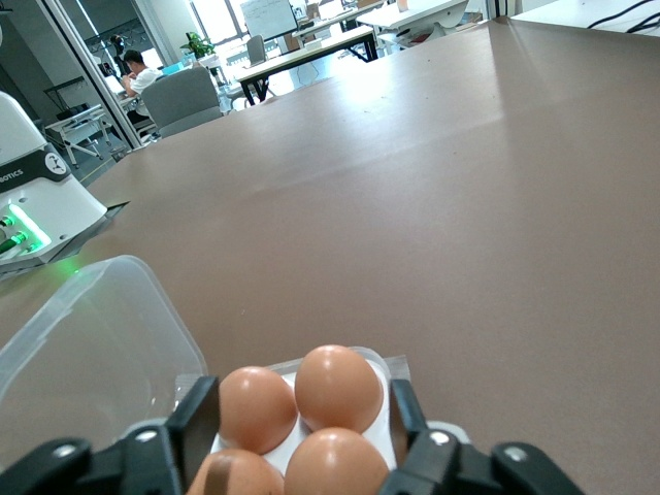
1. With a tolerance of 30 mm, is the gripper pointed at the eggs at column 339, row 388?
yes
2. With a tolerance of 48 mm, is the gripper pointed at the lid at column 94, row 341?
no
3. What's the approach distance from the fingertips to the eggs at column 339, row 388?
~17 mm
